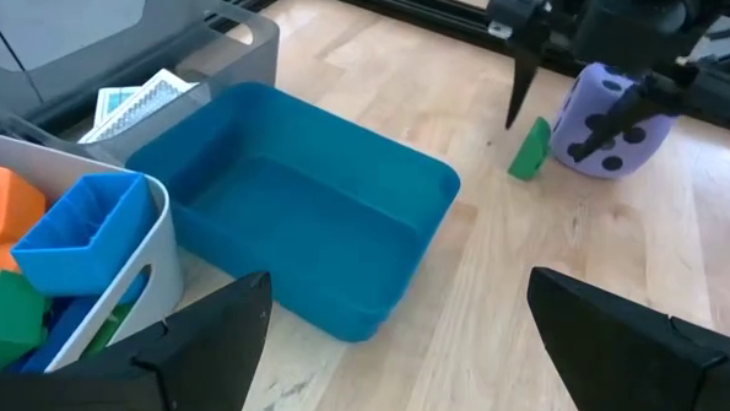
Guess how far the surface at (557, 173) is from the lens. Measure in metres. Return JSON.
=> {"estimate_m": 0.383}
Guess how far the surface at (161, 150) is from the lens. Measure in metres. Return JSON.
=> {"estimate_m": 0.261}
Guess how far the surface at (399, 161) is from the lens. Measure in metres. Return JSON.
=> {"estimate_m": 0.286}
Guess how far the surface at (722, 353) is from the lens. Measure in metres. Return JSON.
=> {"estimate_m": 0.060}
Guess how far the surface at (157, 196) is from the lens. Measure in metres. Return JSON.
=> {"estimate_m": 0.217}
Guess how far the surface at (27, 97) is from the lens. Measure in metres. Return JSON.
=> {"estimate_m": 0.294}
